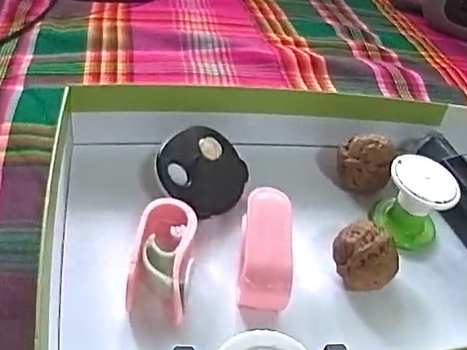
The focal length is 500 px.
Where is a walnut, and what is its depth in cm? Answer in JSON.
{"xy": [363, 254], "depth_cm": 19.0}
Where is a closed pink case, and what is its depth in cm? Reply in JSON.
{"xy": [266, 250], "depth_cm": 18.2}
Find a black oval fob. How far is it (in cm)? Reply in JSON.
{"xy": [200, 170], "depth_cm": 21.0}
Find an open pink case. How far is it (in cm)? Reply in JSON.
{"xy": [160, 269], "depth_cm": 18.2}
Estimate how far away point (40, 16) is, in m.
0.32
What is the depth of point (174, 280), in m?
0.17
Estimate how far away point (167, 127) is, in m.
0.24
